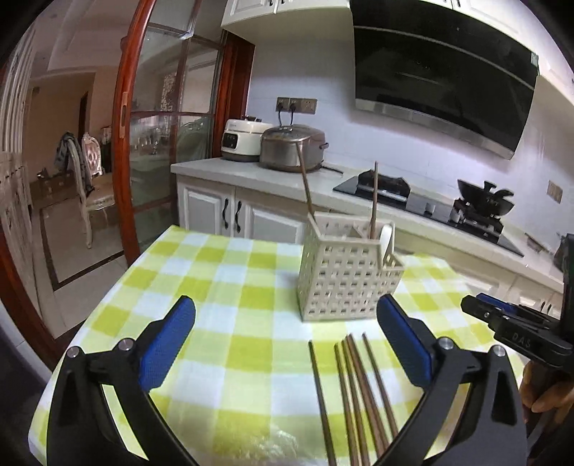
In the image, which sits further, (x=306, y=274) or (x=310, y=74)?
(x=310, y=74)

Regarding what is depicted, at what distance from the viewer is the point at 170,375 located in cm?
20.0

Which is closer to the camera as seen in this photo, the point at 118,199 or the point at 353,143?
the point at 118,199

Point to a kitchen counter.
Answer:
(251,172)

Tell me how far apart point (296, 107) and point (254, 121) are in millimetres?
270

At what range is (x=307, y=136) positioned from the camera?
87.2 centimetres

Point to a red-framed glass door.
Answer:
(126, 143)

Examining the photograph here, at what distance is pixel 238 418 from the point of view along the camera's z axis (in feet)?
0.560

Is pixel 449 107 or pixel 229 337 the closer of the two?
pixel 229 337

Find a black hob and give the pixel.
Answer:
(413, 201)

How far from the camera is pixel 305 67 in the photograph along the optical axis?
102.8cm

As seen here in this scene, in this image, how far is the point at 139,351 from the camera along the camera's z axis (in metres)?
0.062

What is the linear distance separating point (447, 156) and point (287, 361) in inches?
46.94

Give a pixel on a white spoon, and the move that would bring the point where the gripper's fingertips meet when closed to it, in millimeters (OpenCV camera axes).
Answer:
(386, 233), offset (160, -39, 201)

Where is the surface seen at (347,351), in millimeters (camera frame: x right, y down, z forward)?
(85, 160, 270)

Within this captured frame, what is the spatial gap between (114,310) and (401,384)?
43.9 cm

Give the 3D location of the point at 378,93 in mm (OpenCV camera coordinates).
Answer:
(433, -673, 821)

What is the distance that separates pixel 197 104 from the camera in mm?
1104

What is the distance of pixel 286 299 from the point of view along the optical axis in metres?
0.362

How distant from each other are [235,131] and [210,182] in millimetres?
343

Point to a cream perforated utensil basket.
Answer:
(346,274)

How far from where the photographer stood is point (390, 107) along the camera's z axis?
33.60 inches

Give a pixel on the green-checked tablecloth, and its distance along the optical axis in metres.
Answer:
[215,280], 0.381 metres
